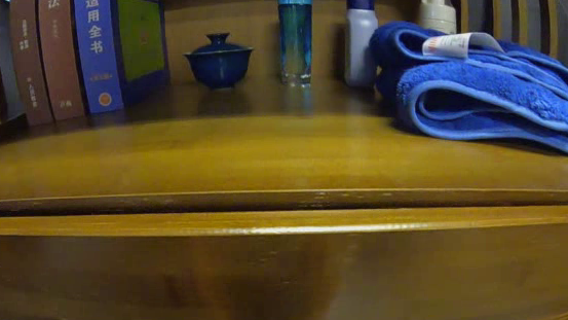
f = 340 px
Q: The folded blue towel @ [495, 92] is how far from point [353, 70] (centimetres)? Tell me briefly.
A: Just about 21.0 cm.
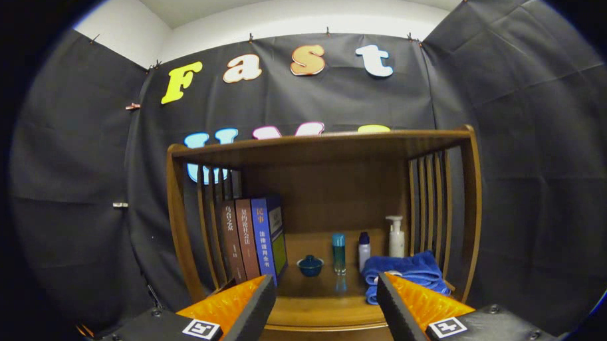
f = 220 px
Q: Point [372, 183] is how far from the countertop @ [322, 300] (centimetres)? Tell me briefly.
A: Just about 42.9 cm.
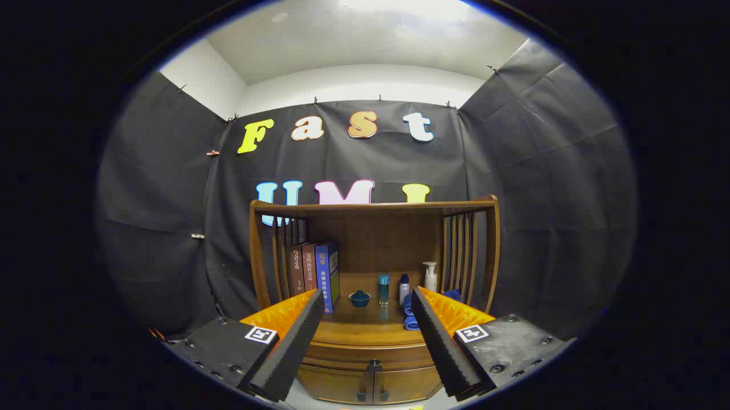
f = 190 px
Q: The teal bottle @ [384, 288] is how far from point [285, 137] (centimetres)? Tell me briefly.
A: Just about 128.5 cm.
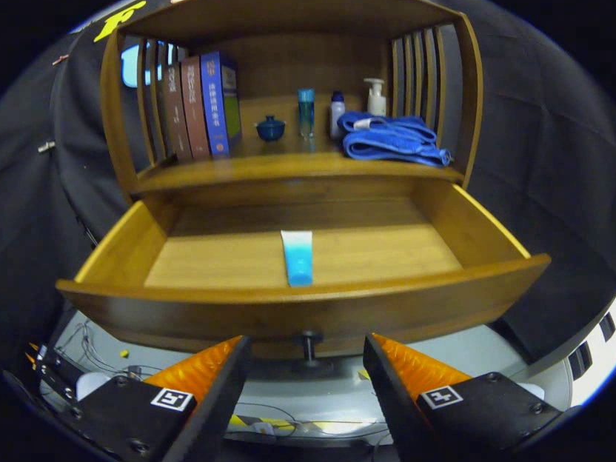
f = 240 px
Q: The small blue lidded cup @ [271, 128] is how far from the blue-and-white tube @ [298, 257] (centimetres)? Tell me briefly.
A: Just about 35.3 cm.
